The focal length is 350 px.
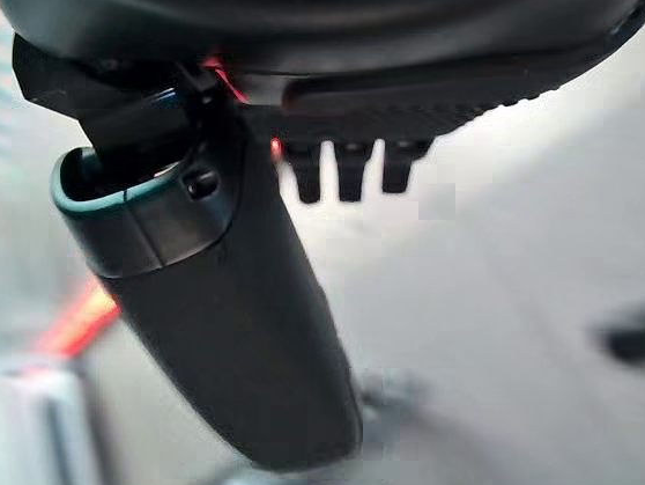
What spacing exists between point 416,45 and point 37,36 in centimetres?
5.0

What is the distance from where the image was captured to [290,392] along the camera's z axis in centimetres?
7.4

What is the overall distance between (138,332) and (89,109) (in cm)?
3.8

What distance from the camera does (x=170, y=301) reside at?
0.196ft

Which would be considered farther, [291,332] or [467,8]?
[291,332]

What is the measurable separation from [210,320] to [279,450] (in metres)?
0.039

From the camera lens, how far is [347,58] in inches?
1.95

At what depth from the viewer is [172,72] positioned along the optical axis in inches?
2.04

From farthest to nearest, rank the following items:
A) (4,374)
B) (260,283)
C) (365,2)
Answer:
(4,374) > (260,283) > (365,2)

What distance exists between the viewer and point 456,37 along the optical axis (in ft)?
0.157

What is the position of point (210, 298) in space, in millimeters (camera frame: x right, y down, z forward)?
(-20, 10, 61)

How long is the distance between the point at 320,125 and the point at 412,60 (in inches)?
0.96

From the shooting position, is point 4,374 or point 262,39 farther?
point 4,374

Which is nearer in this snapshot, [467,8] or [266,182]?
[467,8]

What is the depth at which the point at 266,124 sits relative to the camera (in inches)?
2.68

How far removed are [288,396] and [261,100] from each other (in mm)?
59

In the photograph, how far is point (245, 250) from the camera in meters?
0.061

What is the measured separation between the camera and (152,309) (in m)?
0.060

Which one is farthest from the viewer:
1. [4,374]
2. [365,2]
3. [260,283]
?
[4,374]

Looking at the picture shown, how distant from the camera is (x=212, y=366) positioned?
2.65 inches

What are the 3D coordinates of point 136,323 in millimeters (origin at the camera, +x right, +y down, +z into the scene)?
(-33, 14, 61)

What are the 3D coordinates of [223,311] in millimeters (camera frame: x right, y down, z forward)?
(-18, 13, 63)
